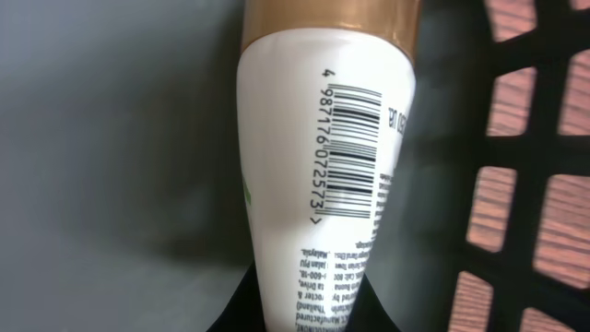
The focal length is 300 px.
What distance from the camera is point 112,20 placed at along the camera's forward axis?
0.11 meters

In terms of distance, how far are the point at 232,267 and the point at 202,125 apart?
2.17 inches

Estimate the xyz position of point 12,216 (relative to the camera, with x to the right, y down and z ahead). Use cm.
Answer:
(-10.3, 1.8, 10.7)

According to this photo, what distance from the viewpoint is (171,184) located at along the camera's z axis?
11.1 cm

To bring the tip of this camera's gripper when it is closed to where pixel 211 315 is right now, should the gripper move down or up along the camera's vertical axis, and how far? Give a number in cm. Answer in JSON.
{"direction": "down", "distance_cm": 2.4}

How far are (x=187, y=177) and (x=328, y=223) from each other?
7.1 cm

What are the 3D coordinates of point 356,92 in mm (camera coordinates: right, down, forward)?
(12, -15, 59)

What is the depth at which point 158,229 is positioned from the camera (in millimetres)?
112

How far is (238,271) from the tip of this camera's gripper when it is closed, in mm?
30

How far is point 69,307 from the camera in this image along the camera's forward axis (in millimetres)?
110

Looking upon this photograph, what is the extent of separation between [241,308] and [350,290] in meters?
0.02

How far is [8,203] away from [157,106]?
0.06 meters

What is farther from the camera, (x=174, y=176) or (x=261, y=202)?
(x=174, y=176)

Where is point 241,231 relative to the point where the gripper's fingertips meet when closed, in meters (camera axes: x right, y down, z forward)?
(-0.020, -0.009, 0.019)

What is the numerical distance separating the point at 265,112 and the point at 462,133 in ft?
0.27

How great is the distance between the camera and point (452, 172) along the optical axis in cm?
11.0

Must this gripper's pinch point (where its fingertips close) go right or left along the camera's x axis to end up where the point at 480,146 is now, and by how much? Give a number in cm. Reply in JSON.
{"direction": "right", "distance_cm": 6.6}

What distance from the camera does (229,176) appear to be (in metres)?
0.11

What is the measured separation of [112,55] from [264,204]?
0.291 feet

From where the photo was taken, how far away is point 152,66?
10.8 cm

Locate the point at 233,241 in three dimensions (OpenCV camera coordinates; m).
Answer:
(-0.024, 0.028, 0.114)

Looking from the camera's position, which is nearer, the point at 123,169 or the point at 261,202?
the point at 261,202

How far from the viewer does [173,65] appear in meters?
0.11

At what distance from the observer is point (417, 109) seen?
111mm

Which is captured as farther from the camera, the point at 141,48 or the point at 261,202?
the point at 141,48
